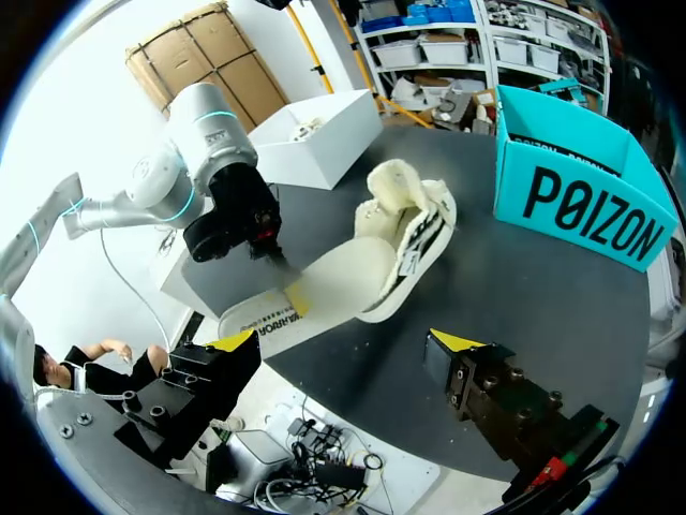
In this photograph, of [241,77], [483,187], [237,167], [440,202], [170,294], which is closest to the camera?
[237,167]

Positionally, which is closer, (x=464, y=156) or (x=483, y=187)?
(x=483, y=187)

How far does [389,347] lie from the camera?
0.28 m

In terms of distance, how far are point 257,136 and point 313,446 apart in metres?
1.22

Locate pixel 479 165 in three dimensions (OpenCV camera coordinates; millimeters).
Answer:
(297, -192, 400)

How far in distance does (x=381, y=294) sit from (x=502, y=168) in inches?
9.76

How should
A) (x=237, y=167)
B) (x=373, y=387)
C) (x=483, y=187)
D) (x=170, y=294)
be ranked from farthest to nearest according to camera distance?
(x=170, y=294) > (x=483, y=187) > (x=373, y=387) > (x=237, y=167)

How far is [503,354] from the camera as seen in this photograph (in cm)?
6.1

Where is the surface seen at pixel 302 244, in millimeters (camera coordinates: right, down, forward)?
(-81, -20, 451)

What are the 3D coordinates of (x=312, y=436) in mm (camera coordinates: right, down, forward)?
(-127, 760, 714)

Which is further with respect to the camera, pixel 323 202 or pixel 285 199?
pixel 285 199

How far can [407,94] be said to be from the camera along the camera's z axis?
196.2 cm

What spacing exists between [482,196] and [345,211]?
27.7cm

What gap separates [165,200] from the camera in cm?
24.8

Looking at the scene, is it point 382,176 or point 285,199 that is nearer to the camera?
point 382,176

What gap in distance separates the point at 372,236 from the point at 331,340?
16.3 cm

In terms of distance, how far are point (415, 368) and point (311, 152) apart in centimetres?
43.1

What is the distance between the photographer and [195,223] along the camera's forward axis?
201mm

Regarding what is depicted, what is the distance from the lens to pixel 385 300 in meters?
0.28

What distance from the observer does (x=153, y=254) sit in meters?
1.13

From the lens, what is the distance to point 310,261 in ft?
1.37

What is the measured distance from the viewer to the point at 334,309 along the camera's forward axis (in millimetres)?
252

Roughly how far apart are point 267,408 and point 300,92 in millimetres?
2255
